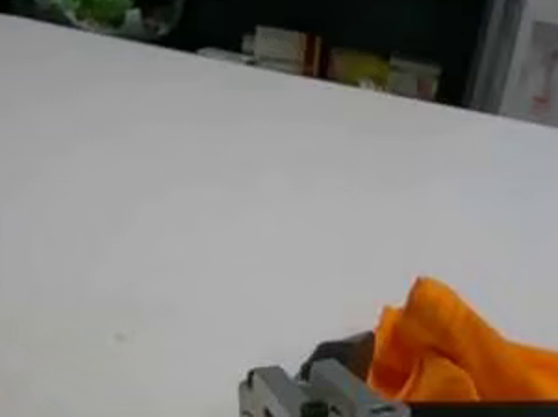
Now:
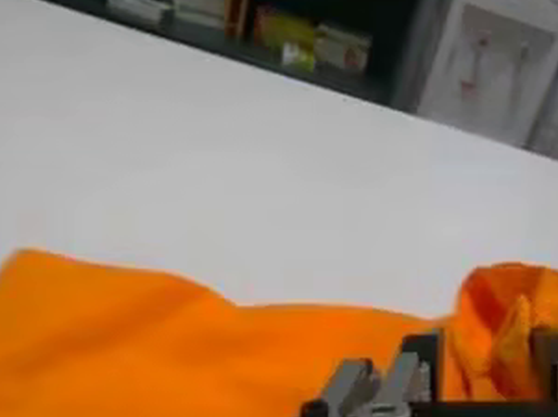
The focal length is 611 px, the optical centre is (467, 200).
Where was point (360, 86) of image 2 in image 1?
hidden
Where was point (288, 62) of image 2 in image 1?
hidden
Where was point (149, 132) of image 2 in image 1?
[323, 157]
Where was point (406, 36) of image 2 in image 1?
[473, 59]
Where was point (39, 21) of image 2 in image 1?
[199, 72]
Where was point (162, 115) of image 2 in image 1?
[327, 142]
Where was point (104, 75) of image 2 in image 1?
[268, 112]
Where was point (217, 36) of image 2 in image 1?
hidden
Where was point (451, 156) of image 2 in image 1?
out of view
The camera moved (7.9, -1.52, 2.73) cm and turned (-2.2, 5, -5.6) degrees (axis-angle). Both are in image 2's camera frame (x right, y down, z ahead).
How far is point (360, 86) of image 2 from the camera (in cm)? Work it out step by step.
Same point in image 1: hidden, so can't triangulate
Depth by eye: about 162.5 cm
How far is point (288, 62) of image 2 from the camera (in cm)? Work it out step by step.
Same point in image 1: hidden, so can't triangulate
Depth by eye: about 153.6 cm
